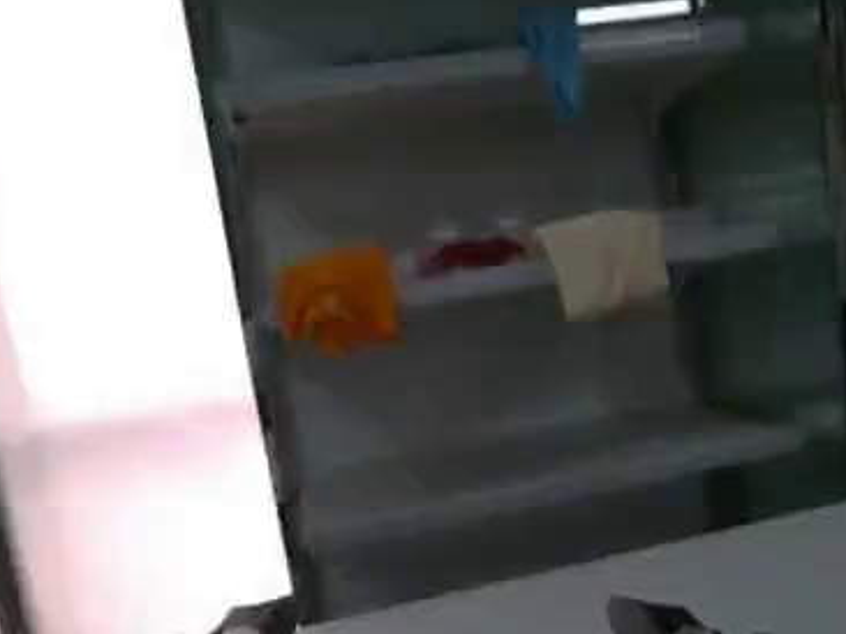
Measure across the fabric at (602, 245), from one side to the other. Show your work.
Physical size ≈ 15.8 cm
Opposite edges: (595, 212), (616, 307)
Size in pixels = √((616 − 595)² + (307 − 212)²) = 97 px
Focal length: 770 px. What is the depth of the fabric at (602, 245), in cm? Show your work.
Distance = focal length × physical size / size in pixels = 770 × 15.8 / 97 = 125.4 cm
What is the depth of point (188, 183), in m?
1.673
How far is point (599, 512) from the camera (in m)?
1.650
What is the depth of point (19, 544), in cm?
173.8
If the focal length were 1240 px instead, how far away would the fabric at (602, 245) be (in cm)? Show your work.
Distance = focal length × physical size / size in pixels = 1240 × 15.8 / 97 = 202.0 cm
